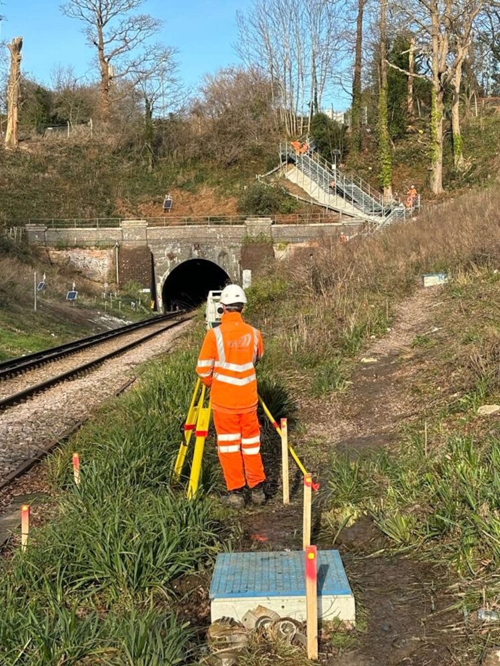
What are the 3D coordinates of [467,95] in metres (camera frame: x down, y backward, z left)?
(-17.63, -46.06, -16.15)

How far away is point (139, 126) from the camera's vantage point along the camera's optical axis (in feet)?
169

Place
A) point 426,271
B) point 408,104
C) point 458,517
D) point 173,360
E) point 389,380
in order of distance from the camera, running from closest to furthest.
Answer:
point 458,517 < point 389,380 < point 173,360 < point 426,271 < point 408,104

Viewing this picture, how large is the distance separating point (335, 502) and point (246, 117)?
1991 inches

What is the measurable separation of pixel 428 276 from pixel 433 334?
415cm

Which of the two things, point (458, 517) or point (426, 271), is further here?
point (426, 271)

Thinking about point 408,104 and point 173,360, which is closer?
point 173,360

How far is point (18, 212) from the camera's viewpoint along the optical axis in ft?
138

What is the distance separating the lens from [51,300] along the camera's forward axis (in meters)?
26.9

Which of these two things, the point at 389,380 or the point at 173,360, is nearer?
the point at 389,380

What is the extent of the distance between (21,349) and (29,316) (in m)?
4.77

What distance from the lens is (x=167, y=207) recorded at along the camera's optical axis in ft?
148

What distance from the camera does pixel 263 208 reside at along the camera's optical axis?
4197cm

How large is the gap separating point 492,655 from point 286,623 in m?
1.03

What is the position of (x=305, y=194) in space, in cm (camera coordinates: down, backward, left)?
(-976, -4359, -386)

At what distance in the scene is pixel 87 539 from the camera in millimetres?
4031

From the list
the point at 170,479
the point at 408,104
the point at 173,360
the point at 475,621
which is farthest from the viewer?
the point at 408,104

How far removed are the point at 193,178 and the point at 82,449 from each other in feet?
144

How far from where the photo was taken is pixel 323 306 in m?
11.7

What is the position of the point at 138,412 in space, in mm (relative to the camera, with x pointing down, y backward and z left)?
(939, -7316, 1316)

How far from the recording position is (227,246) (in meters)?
36.2

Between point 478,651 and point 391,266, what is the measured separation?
38.0ft

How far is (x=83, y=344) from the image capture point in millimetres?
18938
